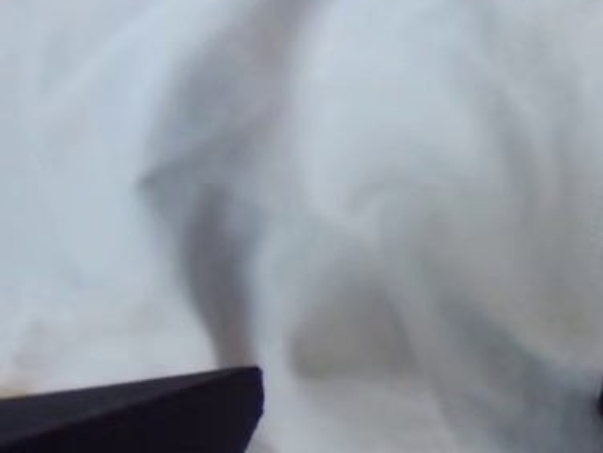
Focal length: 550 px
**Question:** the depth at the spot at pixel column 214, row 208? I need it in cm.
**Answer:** The distance between the camera and the spot at pixel column 214, row 208 comes out to 11.8 centimetres.

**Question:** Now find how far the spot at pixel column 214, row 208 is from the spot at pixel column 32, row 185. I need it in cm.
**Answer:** In the real scene, the spot at pixel column 32, row 185 and the spot at pixel column 214, row 208 are separated by 6.7 centimetres, point to point.

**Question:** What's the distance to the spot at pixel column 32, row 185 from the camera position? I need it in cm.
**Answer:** The range from the camera to the spot at pixel column 32, row 185 is 14.6 centimetres.

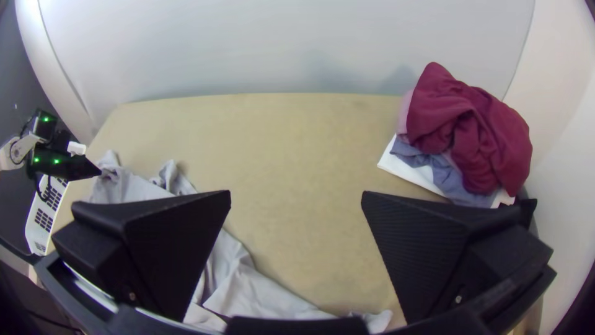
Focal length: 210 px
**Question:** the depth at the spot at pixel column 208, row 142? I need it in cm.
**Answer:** The distance between the camera and the spot at pixel column 208, row 142 comes out to 44.3 centimetres.

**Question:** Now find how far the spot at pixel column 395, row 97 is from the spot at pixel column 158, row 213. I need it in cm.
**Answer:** In the real scene, the spot at pixel column 158, row 213 and the spot at pixel column 395, row 97 are separated by 54.0 centimetres, point to point.

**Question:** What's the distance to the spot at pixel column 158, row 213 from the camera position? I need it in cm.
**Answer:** The range from the camera to the spot at pixel column 158, row 213 is 5.2 centimetres.

